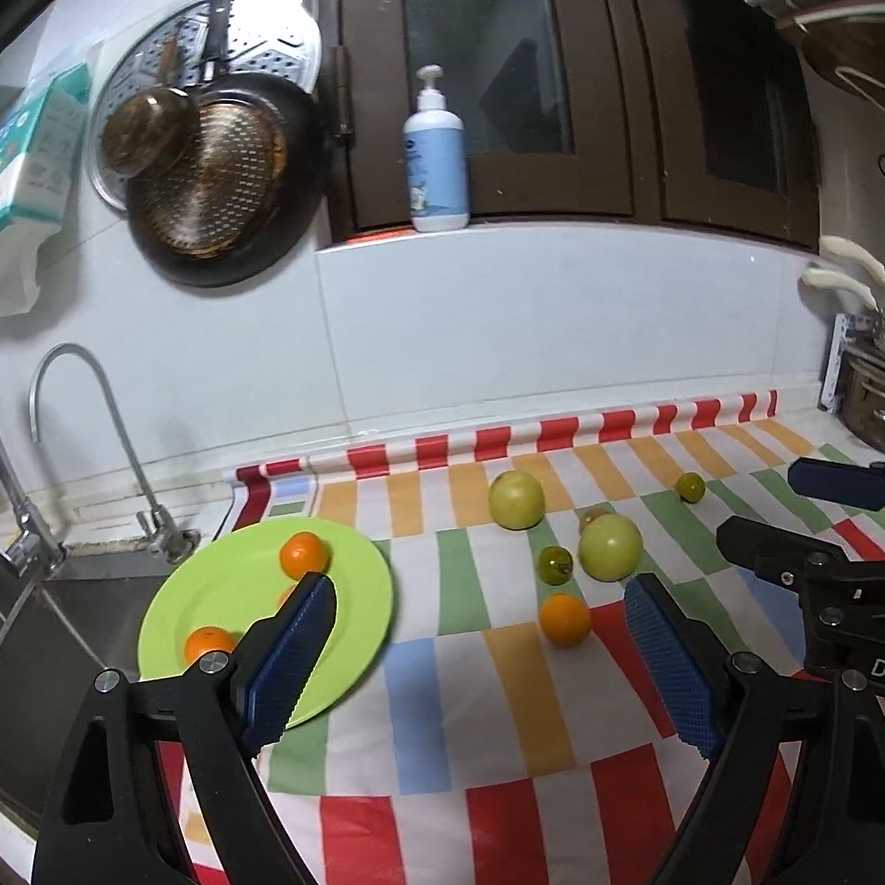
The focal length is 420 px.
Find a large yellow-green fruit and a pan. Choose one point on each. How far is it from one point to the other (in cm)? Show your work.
Large yellow-green fruit: pixel (516, 497), depth ≈ 34.5 cm
Pan: pixel (216, 217), depth ≈ 27.5 cm
Gap in the image plane ≈ 36.6 cm
Depth gap = 34.5 - 27.5 = 7.0 cm
Distance = √(gap in the image plane² + depth gap²) = √(36.6² + 7.0²) = 37.3 cm
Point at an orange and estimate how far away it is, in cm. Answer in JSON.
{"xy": [562, 618], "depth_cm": 24.5}
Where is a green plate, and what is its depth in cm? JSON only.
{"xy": [232, 584], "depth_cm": 30.9}
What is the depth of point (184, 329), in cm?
35.4
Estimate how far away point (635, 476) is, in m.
0.416
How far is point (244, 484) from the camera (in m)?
0.435
